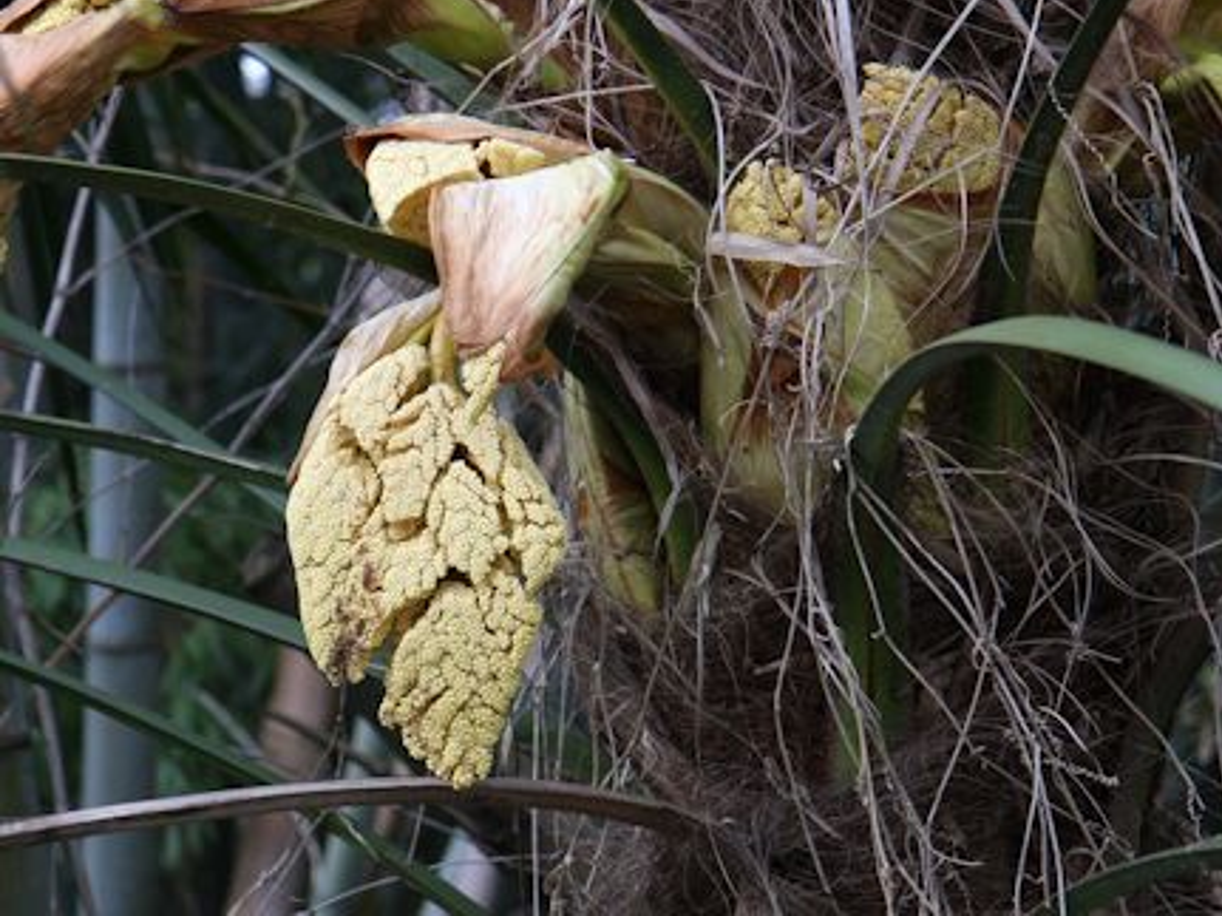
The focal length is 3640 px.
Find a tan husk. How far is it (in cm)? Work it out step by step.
Position in the image: (520, 250)
Edge pixels: (455, 341), (593, 154)
Size in the image = sqrt((593 - 455)**2 + (341 - 154)**2) = 232 px
True size ~ 8.9 cm
Distance from the camera = focal length * true size / size in the image = 3640 * 8.9 / 232 = 139.6 cm
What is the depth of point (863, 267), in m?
1.499
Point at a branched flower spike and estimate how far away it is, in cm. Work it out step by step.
Position in the image: (446, 455)
Edge pixels: (406, 744), (491, 143)
Size in the image = sqrt((491 - 406)**2 + (744 - 143)**2) = 607 px
True size ~ 23.0 cm
Distance from the camera = focal length * true size / size in the image = 3640 * 23.0 / 607 = 137.9 cm
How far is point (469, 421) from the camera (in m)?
1.393
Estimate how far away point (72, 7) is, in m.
1.537
